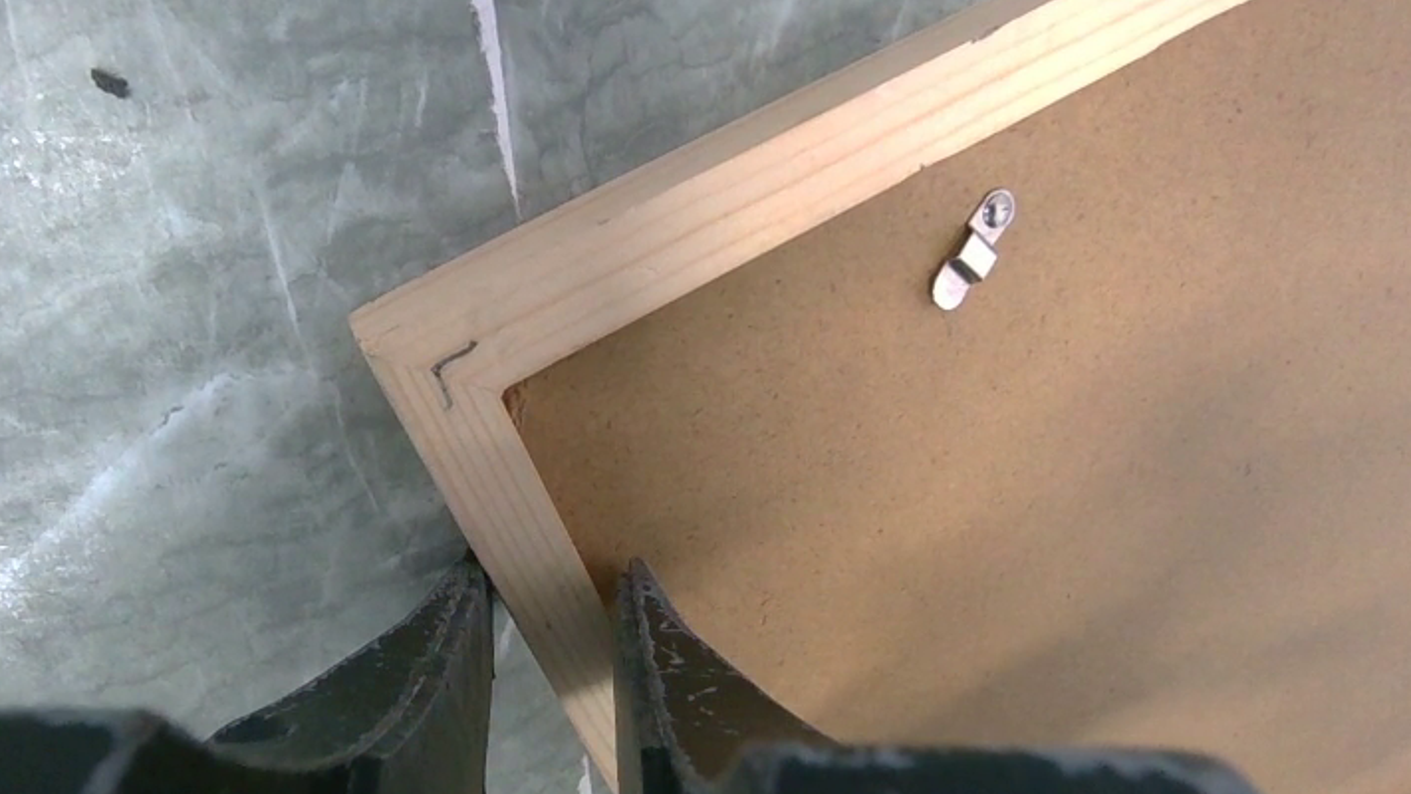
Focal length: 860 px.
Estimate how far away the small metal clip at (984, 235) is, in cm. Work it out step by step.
True size ≈ 2.2 cm
Edge pixels: (942, 309), (1009, 194)
Size in the image = √((1009 − 942)² + (309 − 194)²) = 133 px
Distance = focal length × true size / size in the image = 860 × 2.2 / 133 = 14.2 cm
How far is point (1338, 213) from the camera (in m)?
0.18
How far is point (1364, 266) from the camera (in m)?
0.19
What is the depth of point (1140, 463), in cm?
18.7
